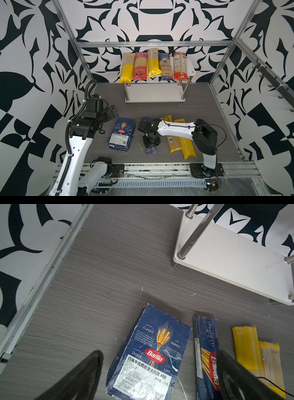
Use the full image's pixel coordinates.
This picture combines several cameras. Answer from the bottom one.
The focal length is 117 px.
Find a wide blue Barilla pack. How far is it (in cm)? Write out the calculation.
Pixel: (149, 354)
Opposite edges: (121, 346), (178, 371)
Size in the image = √((178 - 121)² + (371 - 346)²) = 62 px
Physical size ≈ 14.4 cm
Depth = focal length · physical size / size in the image = 117 · 14.4 / 62 = 27.2 cm
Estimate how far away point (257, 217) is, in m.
0.508
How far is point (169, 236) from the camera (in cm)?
46.2
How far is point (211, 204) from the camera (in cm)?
50.2
